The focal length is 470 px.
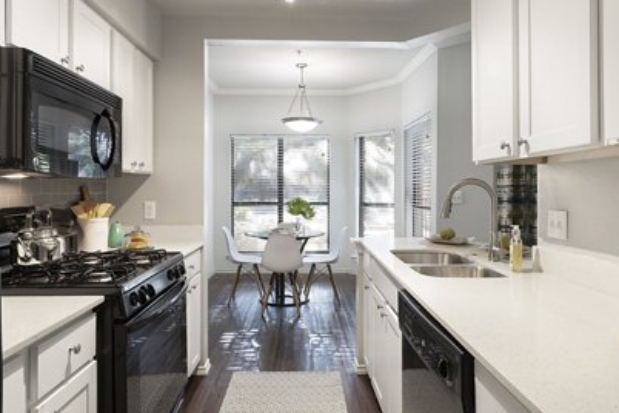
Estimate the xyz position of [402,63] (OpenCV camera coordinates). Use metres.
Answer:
(1.03, -1.58, 5.15)

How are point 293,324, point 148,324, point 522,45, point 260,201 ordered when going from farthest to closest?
point 260,201 → point 293,324 → point 148,324 → point 522,45

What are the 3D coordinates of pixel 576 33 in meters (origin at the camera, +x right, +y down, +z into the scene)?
(0.74, -0.48, 1.30)

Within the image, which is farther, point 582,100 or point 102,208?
point 102,208

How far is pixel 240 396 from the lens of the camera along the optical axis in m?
2.90

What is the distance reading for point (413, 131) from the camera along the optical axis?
5419mm

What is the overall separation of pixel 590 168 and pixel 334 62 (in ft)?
12.1

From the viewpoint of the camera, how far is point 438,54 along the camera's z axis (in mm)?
4254

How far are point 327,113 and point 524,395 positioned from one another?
595 cm

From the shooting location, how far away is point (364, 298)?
3.10 meters

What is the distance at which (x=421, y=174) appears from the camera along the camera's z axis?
17.0 feet

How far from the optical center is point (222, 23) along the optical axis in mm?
3369

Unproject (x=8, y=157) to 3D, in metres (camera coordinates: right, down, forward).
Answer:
(-1.09, -0.18, 1.67)

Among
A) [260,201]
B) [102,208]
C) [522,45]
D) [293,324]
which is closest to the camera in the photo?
[522,45]

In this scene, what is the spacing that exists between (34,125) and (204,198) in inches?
64.6

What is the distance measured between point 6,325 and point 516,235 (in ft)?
6.29

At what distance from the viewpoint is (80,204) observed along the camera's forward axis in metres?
2.77

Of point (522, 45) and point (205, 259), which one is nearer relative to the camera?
point (522, 45)

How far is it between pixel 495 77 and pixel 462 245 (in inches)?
51.3

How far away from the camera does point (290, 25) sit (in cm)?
342

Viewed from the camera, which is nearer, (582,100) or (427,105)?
(582,100)

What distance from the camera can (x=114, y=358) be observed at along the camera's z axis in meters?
1.69

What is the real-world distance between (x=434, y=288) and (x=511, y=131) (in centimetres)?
65
